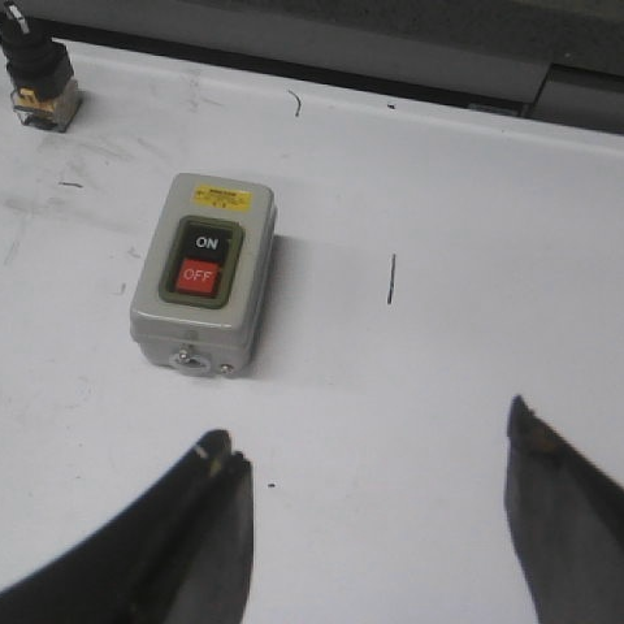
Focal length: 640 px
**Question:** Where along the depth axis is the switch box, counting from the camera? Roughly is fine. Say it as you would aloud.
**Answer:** twelve inches

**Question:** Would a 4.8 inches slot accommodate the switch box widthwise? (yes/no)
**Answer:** yes

